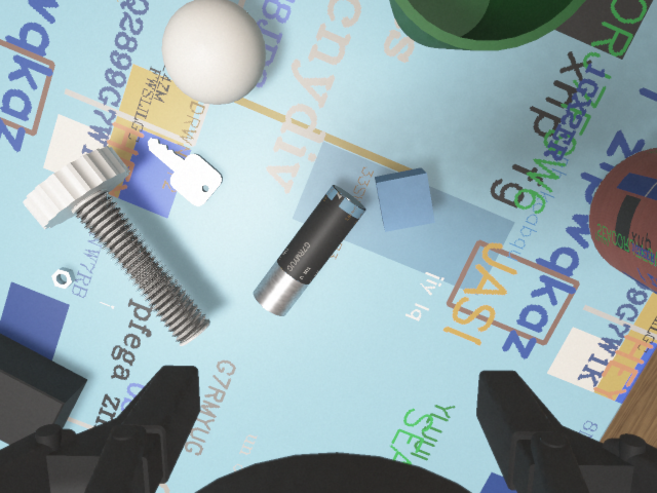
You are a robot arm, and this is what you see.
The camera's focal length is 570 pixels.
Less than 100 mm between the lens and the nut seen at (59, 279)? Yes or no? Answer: no
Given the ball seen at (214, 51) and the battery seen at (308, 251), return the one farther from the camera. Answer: the battery
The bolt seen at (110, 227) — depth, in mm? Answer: approx. 271 mm
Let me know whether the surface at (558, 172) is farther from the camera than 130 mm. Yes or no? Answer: yes
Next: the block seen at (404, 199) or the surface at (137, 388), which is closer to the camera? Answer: the block seen at (404, 199)
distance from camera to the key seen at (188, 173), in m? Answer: approx. 0.289 m
